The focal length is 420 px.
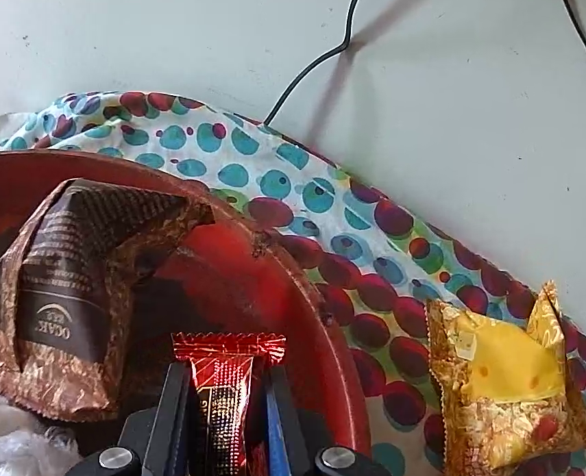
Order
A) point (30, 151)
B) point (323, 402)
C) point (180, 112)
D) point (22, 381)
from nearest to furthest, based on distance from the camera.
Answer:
point (22, 381) < point (323, 402) < point (30, 151) < point (180, 112)

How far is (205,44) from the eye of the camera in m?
0.39

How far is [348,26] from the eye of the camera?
31.3cm

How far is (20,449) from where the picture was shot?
0.320 feet

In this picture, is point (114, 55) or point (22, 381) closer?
point (22, 381)

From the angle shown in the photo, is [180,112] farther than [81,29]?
No

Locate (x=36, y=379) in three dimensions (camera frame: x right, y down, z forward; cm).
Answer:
(-9.5, 5.2, 13.0)

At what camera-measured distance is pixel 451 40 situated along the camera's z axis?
289mm

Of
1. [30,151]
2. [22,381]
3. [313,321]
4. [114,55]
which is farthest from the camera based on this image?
[114,55]

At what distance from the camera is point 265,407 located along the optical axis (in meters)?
0.10

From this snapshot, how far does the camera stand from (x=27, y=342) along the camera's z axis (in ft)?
0.44

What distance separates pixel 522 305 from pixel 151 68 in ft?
1.43

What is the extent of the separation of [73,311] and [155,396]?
0.225ft

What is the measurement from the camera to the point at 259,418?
103 mm

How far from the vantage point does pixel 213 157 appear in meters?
0.34

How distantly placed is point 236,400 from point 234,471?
0.064 ft

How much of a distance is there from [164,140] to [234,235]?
0.16 m

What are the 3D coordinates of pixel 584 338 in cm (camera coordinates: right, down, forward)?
(26.5, 8.1, 30.3)

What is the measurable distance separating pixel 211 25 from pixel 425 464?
15.84 inches

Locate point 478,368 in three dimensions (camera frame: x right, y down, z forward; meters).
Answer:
(0.105, 0.069, 0.210)

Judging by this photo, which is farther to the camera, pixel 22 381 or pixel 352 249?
pixel 352 249

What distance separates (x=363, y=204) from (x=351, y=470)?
0.820 feet

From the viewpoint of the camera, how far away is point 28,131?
1.298ft
